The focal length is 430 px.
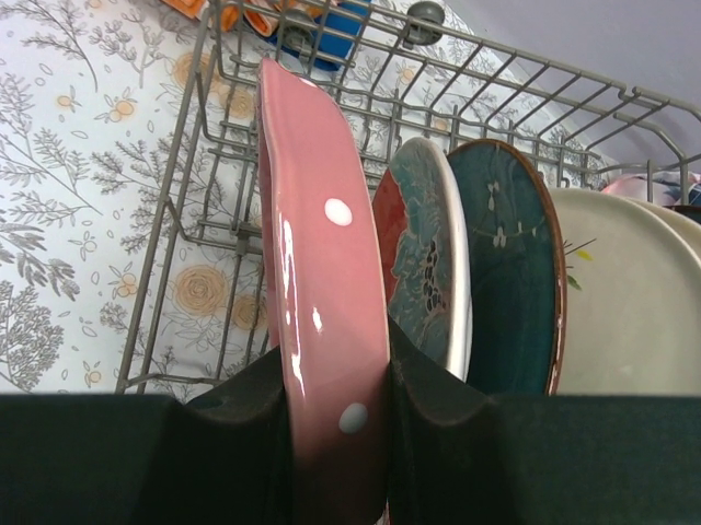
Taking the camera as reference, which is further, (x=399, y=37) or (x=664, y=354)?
(x=399, y=37)

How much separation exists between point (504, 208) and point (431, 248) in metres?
0.04

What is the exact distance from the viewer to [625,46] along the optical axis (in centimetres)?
37.5

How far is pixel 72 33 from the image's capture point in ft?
1.10

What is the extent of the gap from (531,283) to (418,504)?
133mm

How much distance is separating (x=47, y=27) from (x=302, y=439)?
40.3cm

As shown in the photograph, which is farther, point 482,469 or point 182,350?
point 182,350

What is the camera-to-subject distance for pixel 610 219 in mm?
250

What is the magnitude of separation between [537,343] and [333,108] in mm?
116

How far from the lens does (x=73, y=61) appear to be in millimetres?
333

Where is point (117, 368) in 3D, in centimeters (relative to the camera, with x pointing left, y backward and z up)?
(16.7, -30.5, -7.2)

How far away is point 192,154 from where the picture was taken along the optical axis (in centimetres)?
31.2

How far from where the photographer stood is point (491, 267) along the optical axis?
0.23 m

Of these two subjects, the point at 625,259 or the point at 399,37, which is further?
the point at 399,37

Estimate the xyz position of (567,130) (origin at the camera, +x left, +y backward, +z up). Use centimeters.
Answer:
(-22.5, -44.2, 14.2)

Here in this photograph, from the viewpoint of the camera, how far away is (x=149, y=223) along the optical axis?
32.7cm

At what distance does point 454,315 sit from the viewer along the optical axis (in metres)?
0.14
